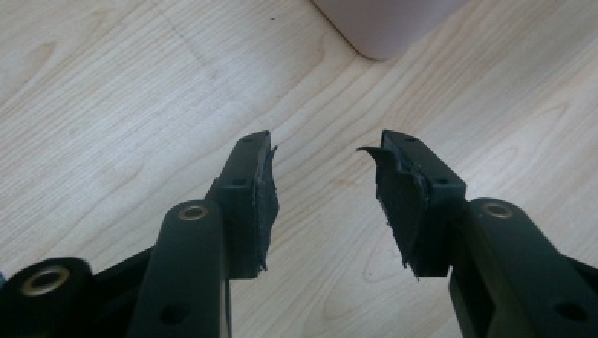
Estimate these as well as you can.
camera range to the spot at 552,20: 22 cm
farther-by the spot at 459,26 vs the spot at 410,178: 13 cm
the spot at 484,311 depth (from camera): 7 cm
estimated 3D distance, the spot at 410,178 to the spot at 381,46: 14 cm
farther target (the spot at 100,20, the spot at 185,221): The spot at 100,20
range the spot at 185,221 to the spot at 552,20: 27 cm
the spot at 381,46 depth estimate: 20 cm
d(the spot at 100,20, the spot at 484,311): 24 cm
